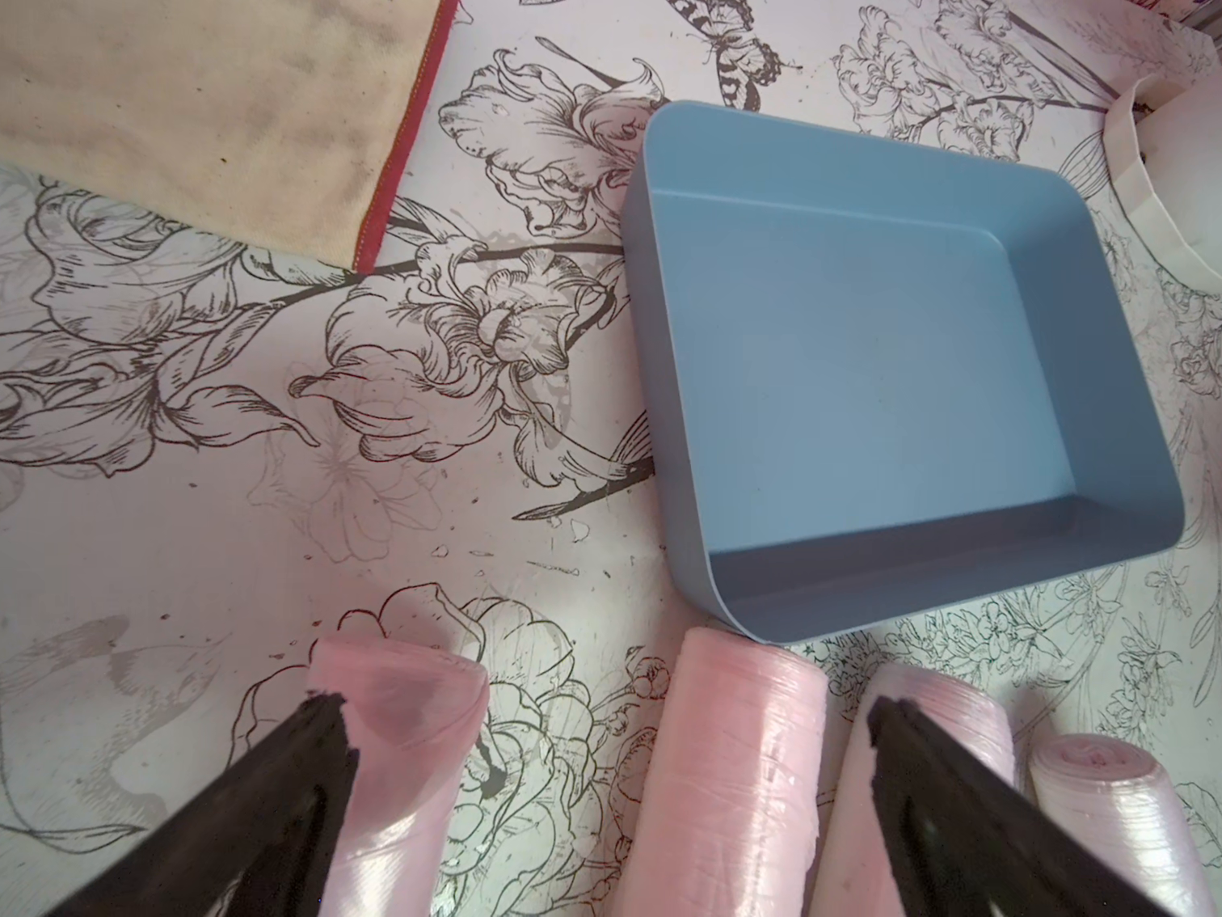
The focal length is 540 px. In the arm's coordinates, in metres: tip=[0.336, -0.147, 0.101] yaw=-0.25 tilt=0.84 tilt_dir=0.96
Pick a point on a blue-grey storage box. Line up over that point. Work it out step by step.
Blue-grey storage box: pixel (911, 446)
Spot straight below the gripper: (512, 672)
Gap right in the picture ≈ 0.183 m
Gap up in the picture ≈ 0.085 m
Picture right, in the arm's axes = (cos(yaw), sin(yaw)) = (cos(-0.25), sin(-0.25)) = (0.969, -0.247)
Picture up, in the arm's axes = (-sin(yaw), cos(yaw)) = (0.247, 0.969)
Move = gap right × picture right + gap up × picture up = 0.183 × (0.969, -0.247) + 0.085 × (0.247, 0.969) = (0.198, 0.037) m
Target = tip + move = (0.336, -0.147) + (0.198, 0.037) = (0.534, -0.110) m
Distance to move = √(0.198² + 0.037²) = 0.201 m
Lined up already (within 0.02 m)? 0.201 ≥ 0.02, so no
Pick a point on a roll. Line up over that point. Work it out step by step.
Roll: pixel (722, 851)
Spot straight below the gripper: (512, 672)
Gap right in the picture ≈ 0.049 m
Gap up in the picture ≈ -0.039 m
Picture right, in the arm's axes = (cos(yaw), sin(yaw)) = (cos(-0.25), sin(-0.25)) = (0.969, -0.247)
Picture up, in the arm's axes = (-sin(yaw), cos(yaw)) = (0.247, 0.969)
Move = gap right × picture right + gap up × picture up = 0.049 × (0.969, -0.247) + (-0.039) × (0.247, 0.969) = (0.038, -0.050) m
Target = tip + move = (0.336, -0.147) + (0.038, -0.050) = (0.374, -0.197) m
Distance to move = √(0.038² + (-0.050)²) = 0.063 m
Lined up already (within 0.02 m)? 0.063 ≥ 0.02, so no
